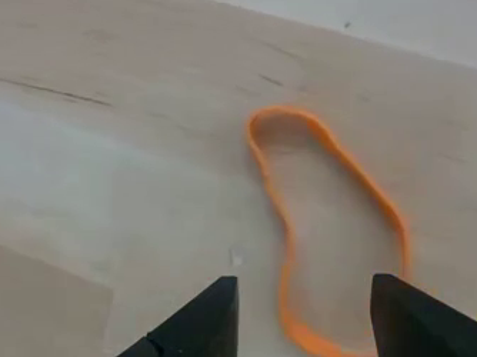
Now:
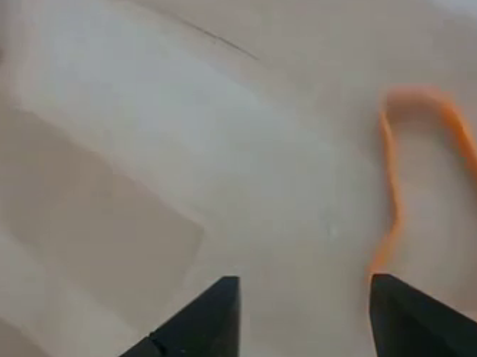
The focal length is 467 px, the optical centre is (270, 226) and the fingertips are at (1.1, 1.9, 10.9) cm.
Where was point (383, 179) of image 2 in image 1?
[266, 197]
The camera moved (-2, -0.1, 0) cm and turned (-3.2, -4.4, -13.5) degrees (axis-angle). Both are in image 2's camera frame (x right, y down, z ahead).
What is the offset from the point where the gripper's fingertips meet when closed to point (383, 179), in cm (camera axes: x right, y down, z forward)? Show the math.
Match in image 1: (266, 197)
Lens distortion: small
Corrected for the turn = (266, 197) rotated by (3.2, 4.4, 13.5) degrees = (312, 175)
Shift in x = 312 − 383 = -71 px
Pixels from centre = 312 − 270 = 42 px
Depth = (focal length × move right − pixels from centre × move ahead) ÷ shift = (467 × (-2) − 42 × 0) ÷ (-71) = (-934 − 0) ÷ (-71) = -934 ÷ (-71) = 13.2 cm
Right of the camera = (x − centre x) × depth ÷ focal length = (383 − 270) × 13.2 ÷ 467 = 3.2 cm
Down from the camera = (y − centre y) × depth ÷ focal length = (179 − 226) × 13.2 ÷ 467 = -1.3 cm
Offset = (right, down, depth) − fingertips = (3.2, -1.3, 13.2) − (1.1, 1.9, 10.9) = (2.1, -3.2, 2.3) cm
Would the fingertips close on that exact spot? no
